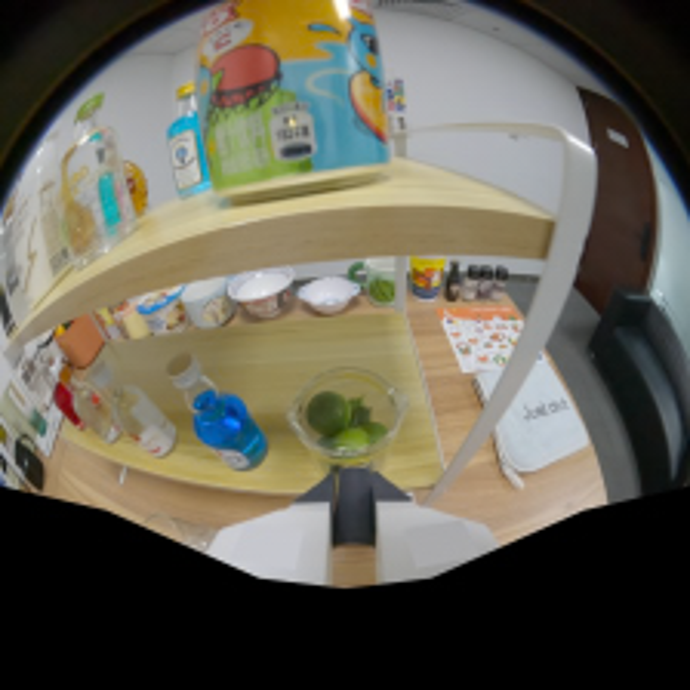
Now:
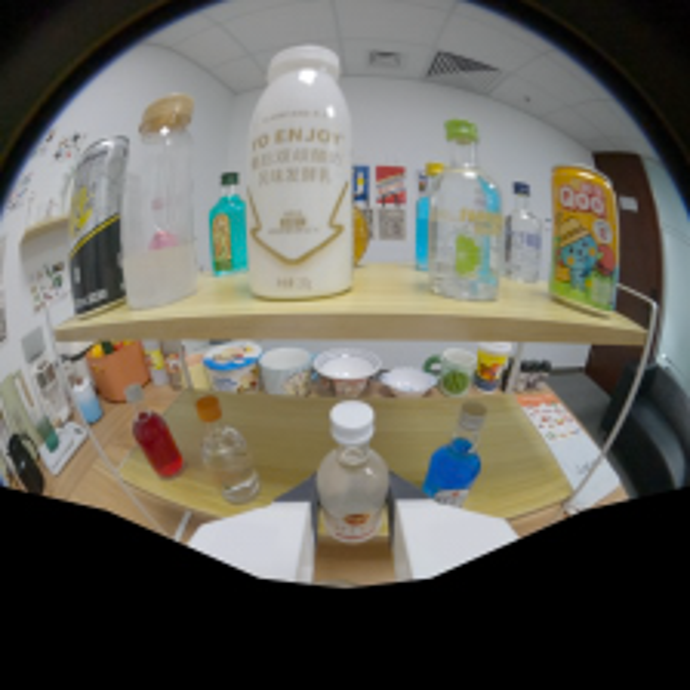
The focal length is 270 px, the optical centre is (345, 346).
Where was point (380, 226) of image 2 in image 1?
hidden
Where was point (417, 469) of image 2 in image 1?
hidden
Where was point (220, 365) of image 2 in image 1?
[147, 308]
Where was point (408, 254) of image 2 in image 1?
hidden
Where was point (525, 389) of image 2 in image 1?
[476, 299]
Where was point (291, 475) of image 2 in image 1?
hidden
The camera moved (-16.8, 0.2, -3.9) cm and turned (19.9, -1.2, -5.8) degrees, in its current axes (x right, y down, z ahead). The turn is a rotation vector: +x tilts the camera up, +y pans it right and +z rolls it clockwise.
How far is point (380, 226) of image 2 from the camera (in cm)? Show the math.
Same point in image 1: hidden, so can't triangulate
Depth by eye ≈ 173.7 cm
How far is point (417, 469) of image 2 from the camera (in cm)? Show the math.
Same point in image 1: hidden, so can't triangulate
Depth by eye ≈ 22.7 cm
